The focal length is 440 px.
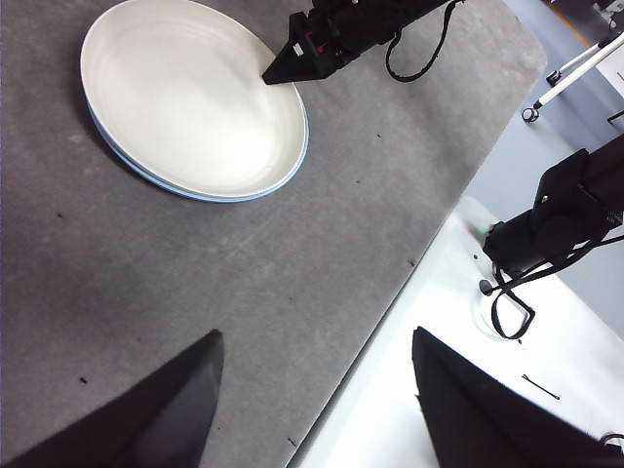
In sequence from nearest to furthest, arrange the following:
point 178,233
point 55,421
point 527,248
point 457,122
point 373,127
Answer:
point 55,421 → point 178,233 → point 527,248 → point 373,127 → point 457,122

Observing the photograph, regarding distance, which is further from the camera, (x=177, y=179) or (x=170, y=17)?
(x=170, y=17)

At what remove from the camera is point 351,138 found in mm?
510

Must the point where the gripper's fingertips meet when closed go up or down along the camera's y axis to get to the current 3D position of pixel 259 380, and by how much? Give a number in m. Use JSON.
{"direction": "down", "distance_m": 0.088}

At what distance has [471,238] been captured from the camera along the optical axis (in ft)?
1.753

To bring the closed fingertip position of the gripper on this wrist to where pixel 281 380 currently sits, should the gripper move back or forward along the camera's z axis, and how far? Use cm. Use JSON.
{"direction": "forward", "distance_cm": 24.1}

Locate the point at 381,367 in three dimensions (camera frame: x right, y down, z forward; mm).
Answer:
(58, 123, 412)

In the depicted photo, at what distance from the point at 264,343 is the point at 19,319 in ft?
0.573

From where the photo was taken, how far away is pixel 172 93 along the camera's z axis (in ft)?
1.359

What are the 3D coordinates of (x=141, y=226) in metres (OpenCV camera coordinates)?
(-0.143, -0.006, 0.359)

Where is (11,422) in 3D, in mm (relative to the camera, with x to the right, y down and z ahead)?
(-191, 117, 274)

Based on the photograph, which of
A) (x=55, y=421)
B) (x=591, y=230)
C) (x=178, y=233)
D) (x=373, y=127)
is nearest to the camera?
(x=55, y=421)

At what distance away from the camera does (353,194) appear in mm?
479

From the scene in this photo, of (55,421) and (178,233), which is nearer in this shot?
(55,421)

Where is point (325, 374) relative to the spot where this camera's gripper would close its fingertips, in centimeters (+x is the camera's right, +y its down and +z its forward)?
(0.4, 9.2, 26.1)

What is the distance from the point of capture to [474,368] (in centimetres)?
9.7

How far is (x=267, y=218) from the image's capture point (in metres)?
0.418

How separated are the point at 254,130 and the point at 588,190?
12.65 inches

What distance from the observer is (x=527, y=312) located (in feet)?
1.731

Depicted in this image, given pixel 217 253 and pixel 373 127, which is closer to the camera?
pixel 217 253

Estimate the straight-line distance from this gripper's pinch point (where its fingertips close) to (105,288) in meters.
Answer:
0.260

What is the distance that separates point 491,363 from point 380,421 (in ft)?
0.516

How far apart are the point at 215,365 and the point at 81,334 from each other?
0.797ft

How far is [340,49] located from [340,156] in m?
0.114

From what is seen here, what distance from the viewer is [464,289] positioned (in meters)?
0.498

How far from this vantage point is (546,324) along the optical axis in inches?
21.16

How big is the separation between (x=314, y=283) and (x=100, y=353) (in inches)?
7.25
